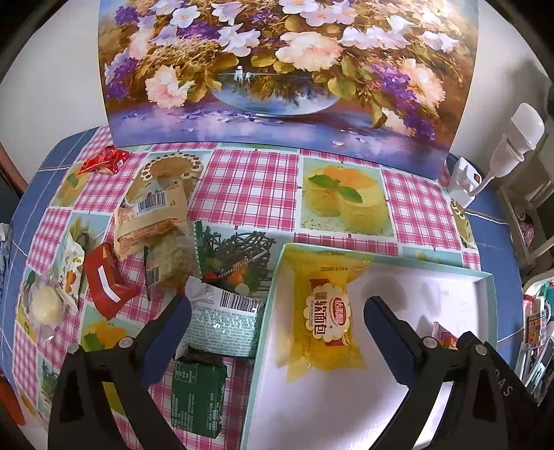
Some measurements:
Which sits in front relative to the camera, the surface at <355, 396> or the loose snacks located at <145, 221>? I'd say the surface at <355, 396>.
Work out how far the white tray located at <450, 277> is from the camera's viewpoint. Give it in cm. About 19.2 centimeters from the camera.
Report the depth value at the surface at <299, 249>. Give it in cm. Roughly 17.7 centimeters from the viewpoint.
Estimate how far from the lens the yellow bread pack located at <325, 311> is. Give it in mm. It's 140 millimeters away.
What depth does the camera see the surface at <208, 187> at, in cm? The depth is 24.9 centimeters.
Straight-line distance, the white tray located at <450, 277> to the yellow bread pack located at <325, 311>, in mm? Close to 186 millimeters.
